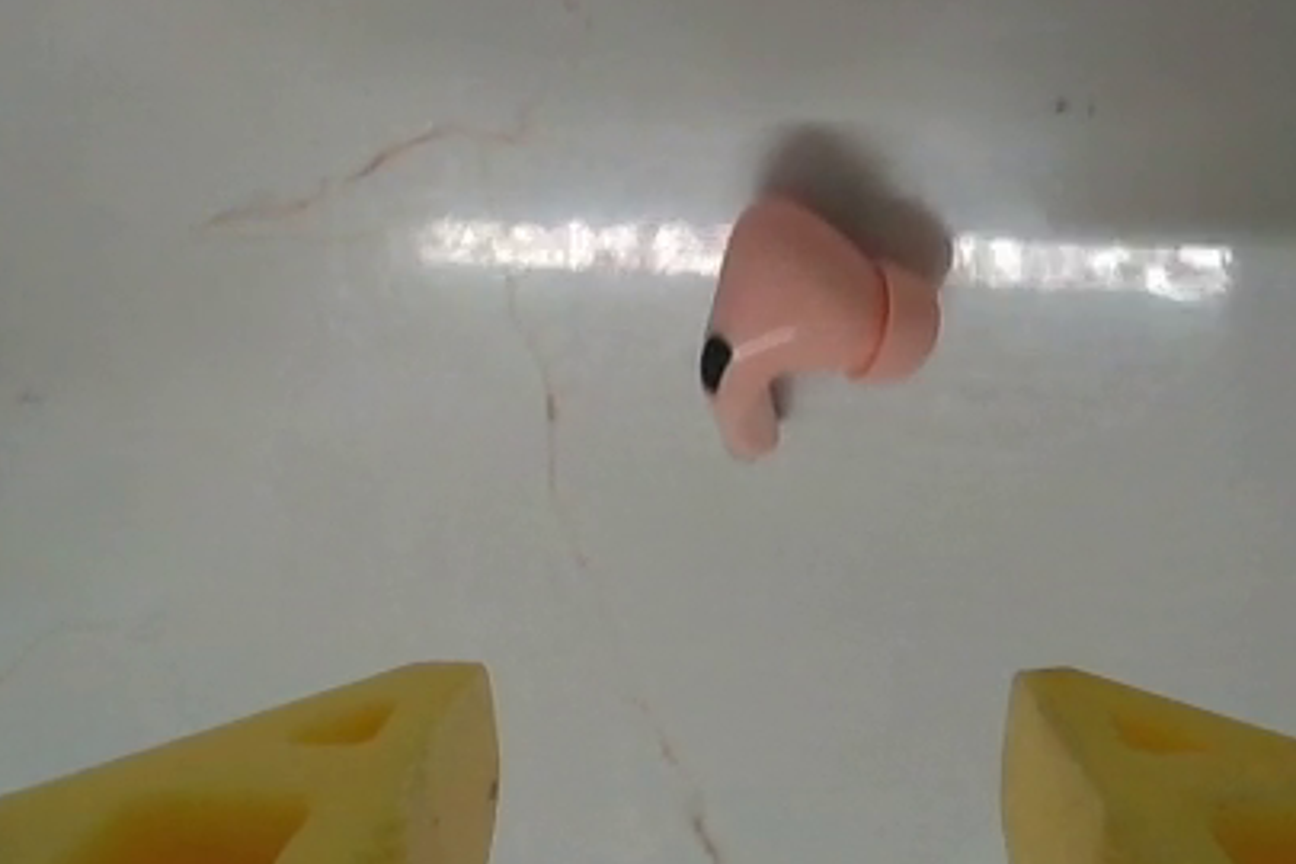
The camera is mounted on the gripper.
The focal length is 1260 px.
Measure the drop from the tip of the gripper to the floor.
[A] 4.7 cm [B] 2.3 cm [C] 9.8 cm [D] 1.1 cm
A
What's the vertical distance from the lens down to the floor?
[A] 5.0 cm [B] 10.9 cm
B
